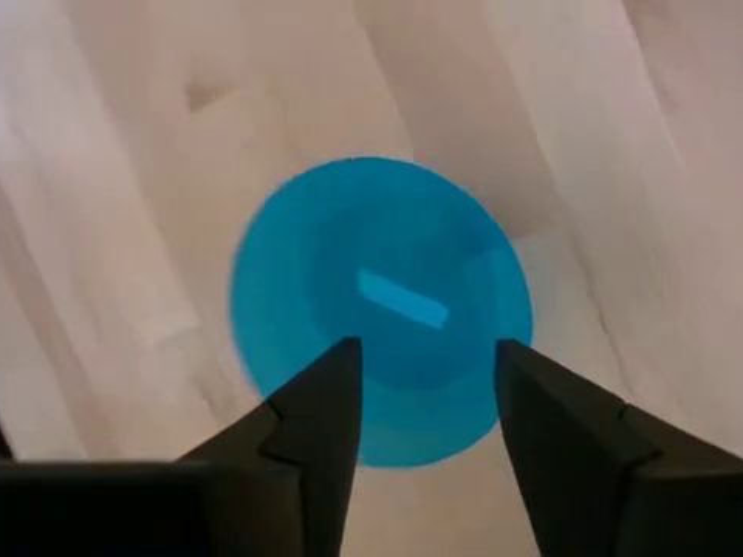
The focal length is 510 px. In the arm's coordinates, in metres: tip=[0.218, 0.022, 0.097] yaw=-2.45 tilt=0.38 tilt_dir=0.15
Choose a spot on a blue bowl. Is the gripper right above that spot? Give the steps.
Blue bowl: at (431, 260)
Where the gripper would land: (492, 288)
Offset right in the image ≈ -0.024 m
Offset up in the image ≈ 0.010 m
Image right, in the arm's axes = (cos(yaw), sin(yaw)) = (cos(-2.45), sin(-2.45)) = (-0.770, -0.638)
Image up, in the arm's axes = (-sin(yaw), cos(yaw)) = (0.638, -0.770)
Move = offset right · image right + offset up · image up = -0.024 · (-0.770, -0.638) + 0.010 · (0.638, -0.770) = (0.025, 0.008) m
Goal = tip + move = (0.218, 0.022) + (0.025, 0.008) = (0.243, 0.030) m
Distance to move = √(0.025² + 0.008²) = 0.026 m
Lined up (within 0.02 m)? 0.026 ≥ 0.02, so no
